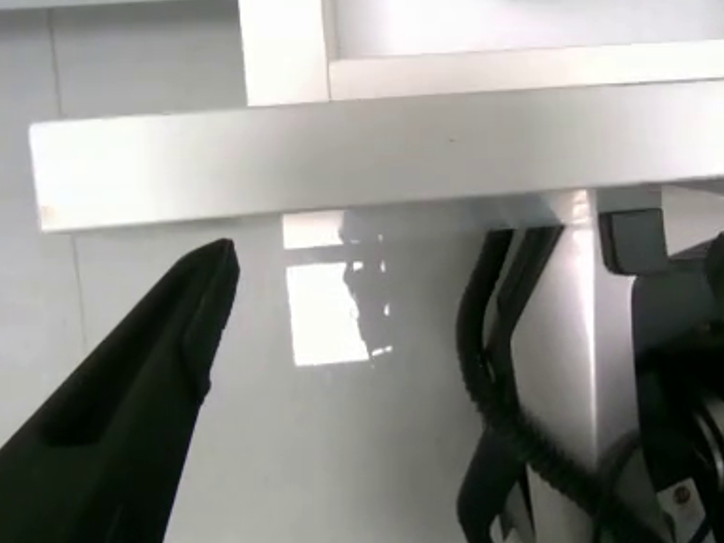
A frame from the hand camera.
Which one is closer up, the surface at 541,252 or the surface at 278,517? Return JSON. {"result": "surface at 541,252"}
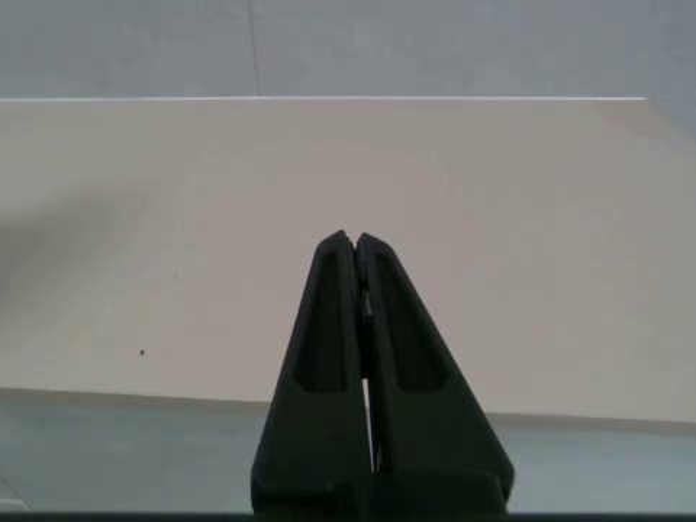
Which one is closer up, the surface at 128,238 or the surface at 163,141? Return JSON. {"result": "surface at 128,238"}
